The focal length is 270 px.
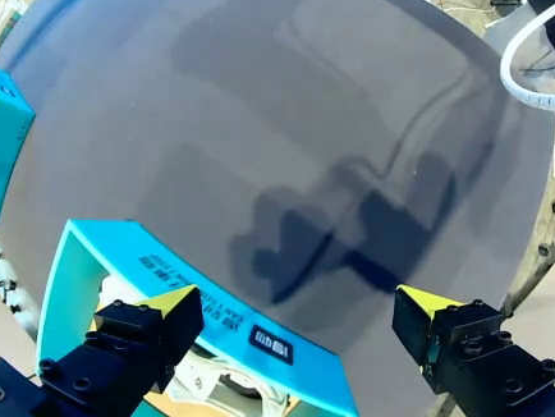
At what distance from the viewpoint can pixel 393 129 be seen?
14.06 inches

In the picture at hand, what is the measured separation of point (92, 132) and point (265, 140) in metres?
0.321

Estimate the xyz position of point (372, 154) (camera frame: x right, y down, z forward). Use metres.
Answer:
(0.133, -0.076, 0.358)

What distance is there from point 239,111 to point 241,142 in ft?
0.155

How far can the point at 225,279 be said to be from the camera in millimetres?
363

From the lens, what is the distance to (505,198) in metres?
0.339

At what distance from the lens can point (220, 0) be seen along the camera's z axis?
1.268 ft

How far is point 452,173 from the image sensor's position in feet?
1.143

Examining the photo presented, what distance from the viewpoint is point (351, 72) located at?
1.197 feet

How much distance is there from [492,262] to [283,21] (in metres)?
0.541

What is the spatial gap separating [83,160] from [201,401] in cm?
42.1

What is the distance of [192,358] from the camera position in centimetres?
26.0

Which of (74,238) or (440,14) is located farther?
(440,14)

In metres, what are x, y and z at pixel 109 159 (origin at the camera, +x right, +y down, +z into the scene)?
(-0.283, -0.076, 0.385)

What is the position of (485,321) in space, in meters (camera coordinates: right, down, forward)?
(0.067, 0.039, 0.064)

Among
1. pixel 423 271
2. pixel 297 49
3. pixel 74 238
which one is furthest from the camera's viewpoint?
pixel 297 49

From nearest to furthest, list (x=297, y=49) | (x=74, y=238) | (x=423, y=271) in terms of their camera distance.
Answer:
(x=74, y=238)
(x=423, y=271)
(x=297, y=49)

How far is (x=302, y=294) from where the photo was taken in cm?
35.6

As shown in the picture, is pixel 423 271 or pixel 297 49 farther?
pixel 297 49

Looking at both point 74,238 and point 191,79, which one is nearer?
point 74,238

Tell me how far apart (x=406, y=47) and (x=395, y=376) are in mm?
544

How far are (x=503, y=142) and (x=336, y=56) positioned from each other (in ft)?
1.086

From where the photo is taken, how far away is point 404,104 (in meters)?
0.357
